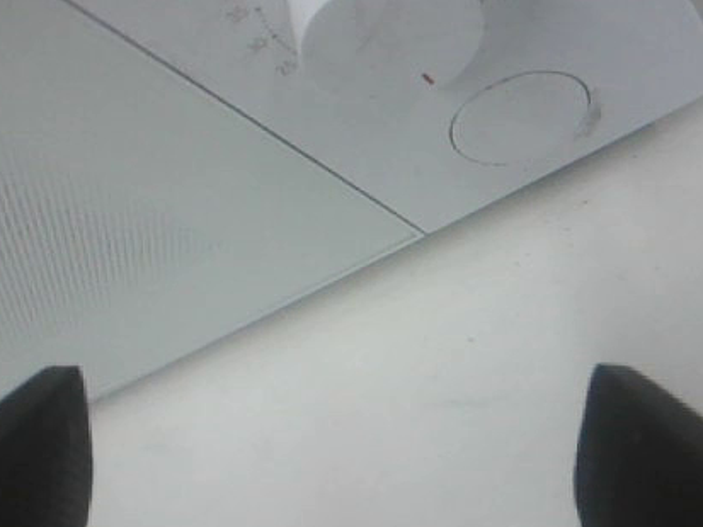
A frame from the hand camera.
Which one is closer up, the point at column 220, row 107 or the point at column 499, row 179?
The point at column 220, row 107.
For this image, determine the depth of the point at column 474, row 483.
24.2 cm.
Checking: how far is the point at column 470, row 118 from my camera right now?
21.2 cm.
How much farther into the scene does the point at column 445, row 403 lie than the point at column 686, row 34?
5.6 cm.
The point at column 470, row 118 is how far from the point at column 220, row 107?
6.3 cm.
